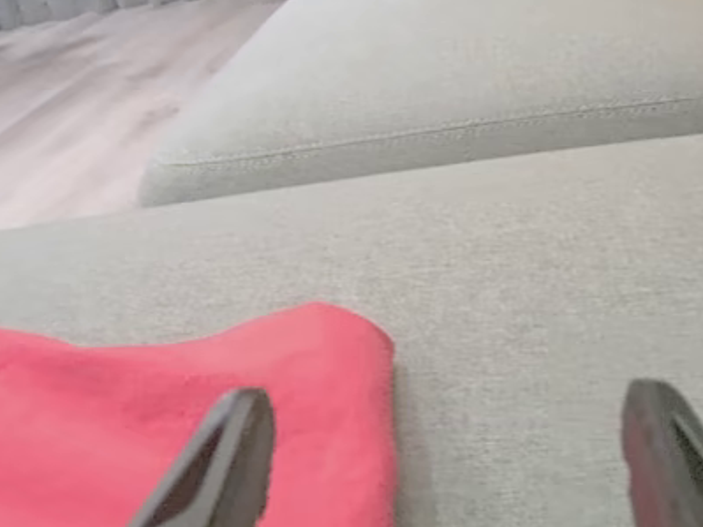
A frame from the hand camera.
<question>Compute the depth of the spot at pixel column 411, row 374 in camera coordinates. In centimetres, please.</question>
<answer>28.6 centimetres</answer>
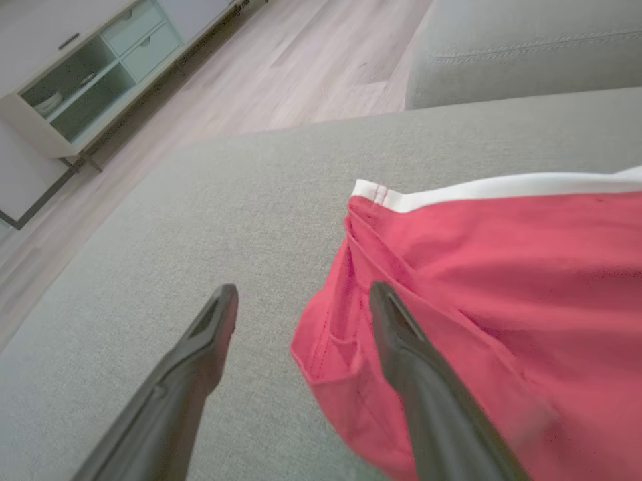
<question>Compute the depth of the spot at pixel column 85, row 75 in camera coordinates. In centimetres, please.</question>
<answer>177.1 centimetres</answer>
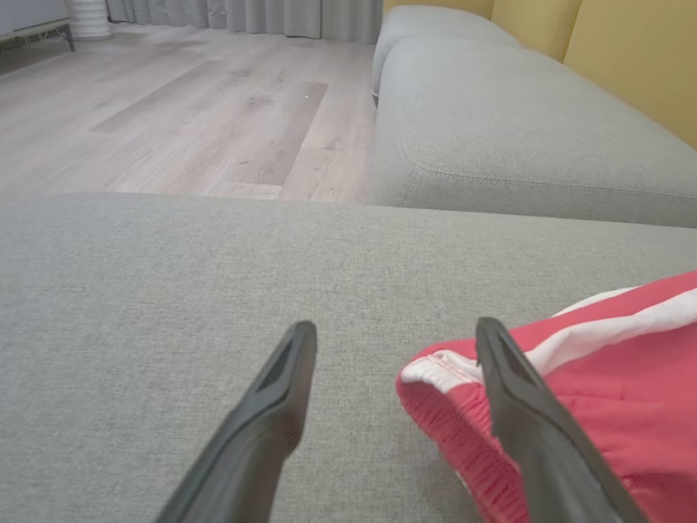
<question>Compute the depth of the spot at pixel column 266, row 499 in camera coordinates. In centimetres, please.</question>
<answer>7.0 centimetres</answer>
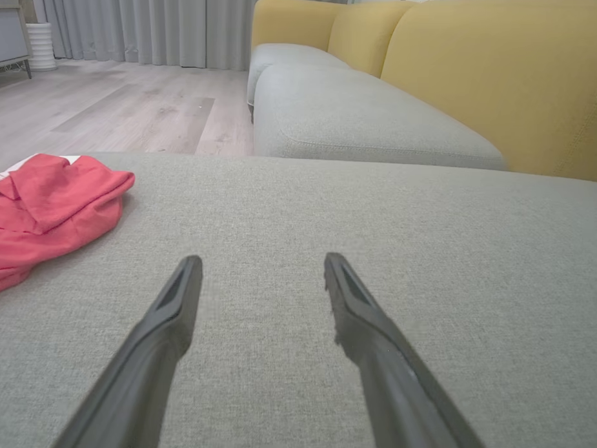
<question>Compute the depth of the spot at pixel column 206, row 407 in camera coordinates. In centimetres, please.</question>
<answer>16.6 centimetres</answer>
